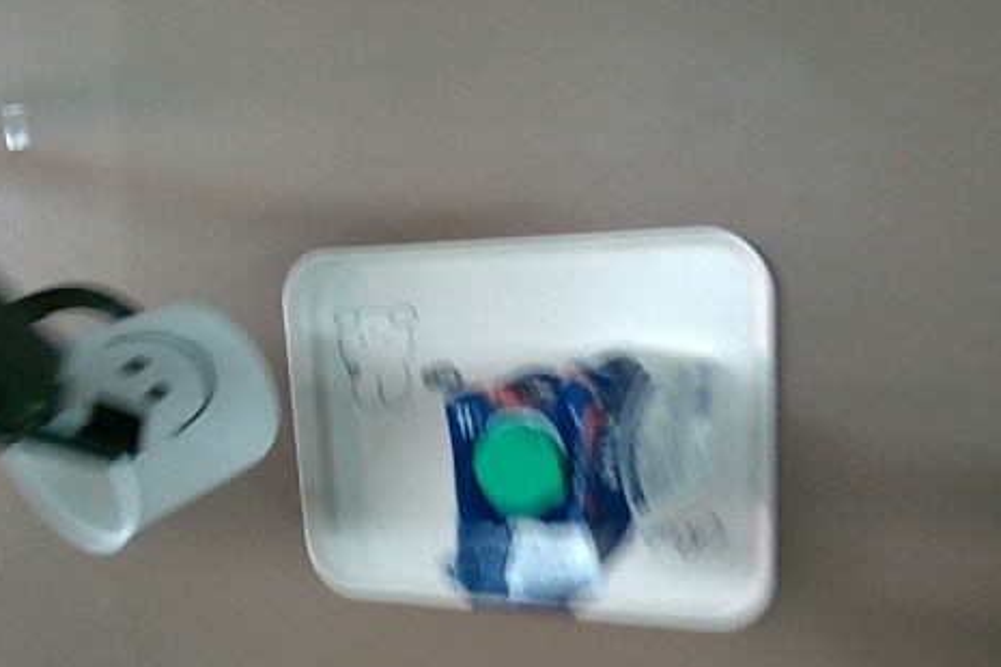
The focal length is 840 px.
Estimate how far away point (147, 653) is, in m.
0.635
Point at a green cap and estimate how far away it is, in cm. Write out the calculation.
Position in the image: (519, 457)
Edge pixels: (520, 414), (520, 515)
Apparent span = 515 − 414 = 101 px
Physical span ≈ 3.6 cm
Distance from the camera = focal length × physical span ÷ apparent span = 840 × 3.6 ÷ 101 = 29.9 cm
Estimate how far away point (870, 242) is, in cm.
43.0
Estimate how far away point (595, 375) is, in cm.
34.9
